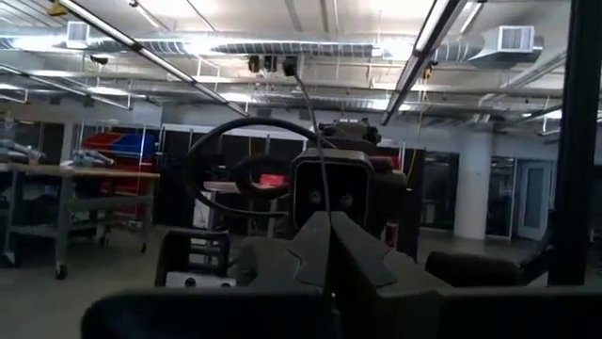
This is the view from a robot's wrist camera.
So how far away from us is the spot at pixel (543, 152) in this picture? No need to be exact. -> 492 centimetres
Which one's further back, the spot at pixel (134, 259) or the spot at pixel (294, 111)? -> the spot at pixel (294, 111)
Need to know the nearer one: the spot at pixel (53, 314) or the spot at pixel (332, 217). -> the spot at pixel (332, 217)
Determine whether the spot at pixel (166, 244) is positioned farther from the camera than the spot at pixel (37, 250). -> no
